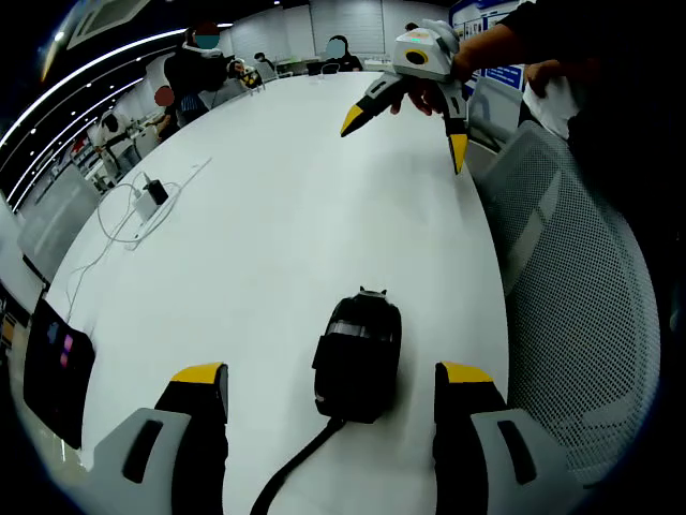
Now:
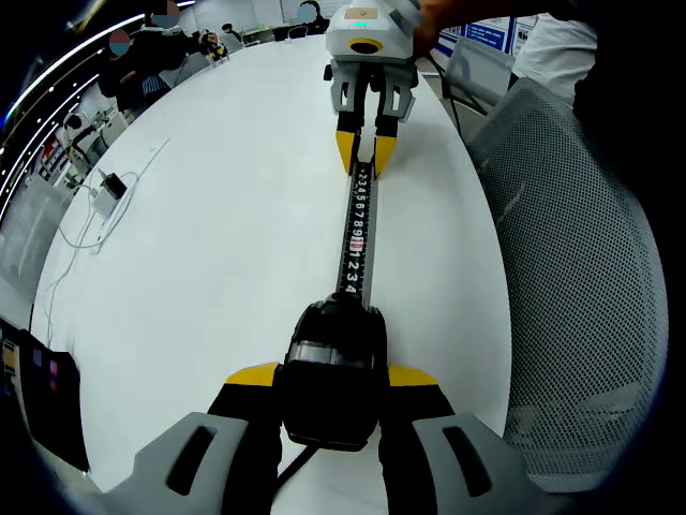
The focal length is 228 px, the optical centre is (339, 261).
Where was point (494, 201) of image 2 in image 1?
[500, 235]
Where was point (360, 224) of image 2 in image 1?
moved
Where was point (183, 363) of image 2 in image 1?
[214, 352]
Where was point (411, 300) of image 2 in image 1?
[420, 313]
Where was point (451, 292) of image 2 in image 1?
[456, 309]
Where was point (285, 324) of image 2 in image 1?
[313, 325]
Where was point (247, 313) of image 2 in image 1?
[280, 314]
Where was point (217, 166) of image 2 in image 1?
[258, 189]
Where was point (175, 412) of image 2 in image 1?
hidden
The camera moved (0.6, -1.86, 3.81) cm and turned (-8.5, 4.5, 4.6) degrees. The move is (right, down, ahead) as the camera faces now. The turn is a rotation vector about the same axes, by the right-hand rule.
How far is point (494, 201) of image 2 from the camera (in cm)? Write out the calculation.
Same point in image 1: (500, 235)
Lens distortion: too large to triangulate
Depth by eye ≈ 22.2 cm
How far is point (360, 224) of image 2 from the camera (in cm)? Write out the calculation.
Same point in image 1: it moved, so can't triangulate
Depth by eye ≈ 20.6 cm
